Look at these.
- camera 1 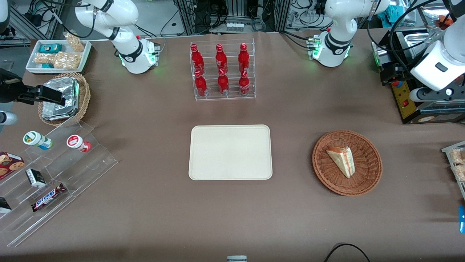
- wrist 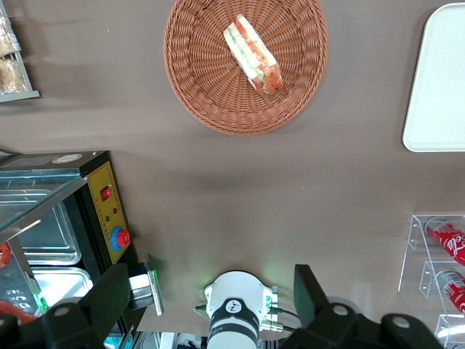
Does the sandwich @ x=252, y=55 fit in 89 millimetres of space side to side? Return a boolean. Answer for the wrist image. true
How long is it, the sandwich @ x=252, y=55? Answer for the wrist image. approximately 150 millimetres
